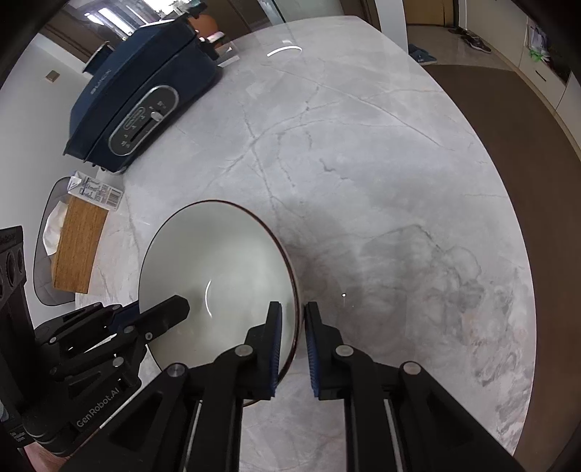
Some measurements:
**Question:** Depth check: which is nearer the camera, the spot at (284, 243) or the spot at (323, 386)?
1) the spot at (284, 243)
2) the spot at (323, 386)
**Answer:** 2

**Question:** I need to know which of the spot at (216, 74) and the spot at (244, 305) is farther from the camera.
1) the spot at (216, 74)
2) the spot at (244, 305)
**Answer:** 1

**Question:** Estimate how far from the lens the spot at (279, 440) is.
1) 13.5 centimetres
2) 20.7 centimetres
**Answer:** 1

**Question:** How much distance lies between the spot at (323, 386) and the spot at (279, 440), point to point?
1) 8.1 centimetres
2) 13.4 centimetres
3) 22.2 centimetres
**Answer:** 2

**Question:** What distance is the spot at (253, 86) from the camera at?
1) 23.7 centimetres
2) 5.5 centimetres
3) 2.6 centimetres
4) 11.4 centimetres
**Answer:** 1

